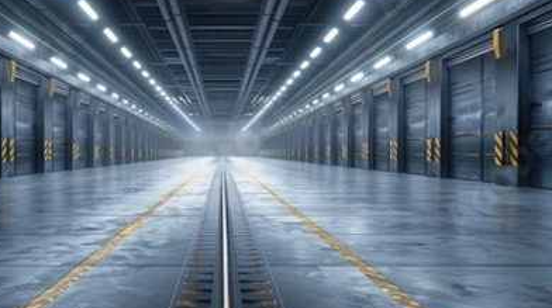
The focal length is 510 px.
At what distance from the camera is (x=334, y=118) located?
38.5 metres

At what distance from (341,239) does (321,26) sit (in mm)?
15449

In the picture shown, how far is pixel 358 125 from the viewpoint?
33.1 metres

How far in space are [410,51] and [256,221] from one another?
1642 centimetres

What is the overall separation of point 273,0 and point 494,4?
21.3ft

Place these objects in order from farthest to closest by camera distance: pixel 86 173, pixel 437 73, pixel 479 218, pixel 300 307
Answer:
1. pixel 86 173
2. pixel 437 73
3. pixel 479 218
4. pixel 300 307

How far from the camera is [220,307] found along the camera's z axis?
3.59m

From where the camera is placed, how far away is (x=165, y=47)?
995 inches

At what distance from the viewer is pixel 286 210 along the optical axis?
9636 mm

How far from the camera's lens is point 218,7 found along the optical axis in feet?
60.9

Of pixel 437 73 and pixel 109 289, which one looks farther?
pixel 437 73

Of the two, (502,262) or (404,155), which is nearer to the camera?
(502,262)

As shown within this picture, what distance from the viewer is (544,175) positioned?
50.4ft

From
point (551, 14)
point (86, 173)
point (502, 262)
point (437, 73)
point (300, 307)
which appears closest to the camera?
point (300, 307)

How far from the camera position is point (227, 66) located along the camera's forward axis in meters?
31.1

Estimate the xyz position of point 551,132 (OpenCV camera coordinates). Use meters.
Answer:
(7.52, -0.59, 14.88)

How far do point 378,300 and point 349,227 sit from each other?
365 cm

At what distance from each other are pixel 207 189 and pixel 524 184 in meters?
9.36

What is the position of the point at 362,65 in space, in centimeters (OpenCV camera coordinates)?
(453, -472, 2754)

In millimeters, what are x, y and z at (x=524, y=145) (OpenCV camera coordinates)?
(7170, -252, 15628)

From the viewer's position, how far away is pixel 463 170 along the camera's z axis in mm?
20005

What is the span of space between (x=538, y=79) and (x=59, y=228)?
13.9 metres
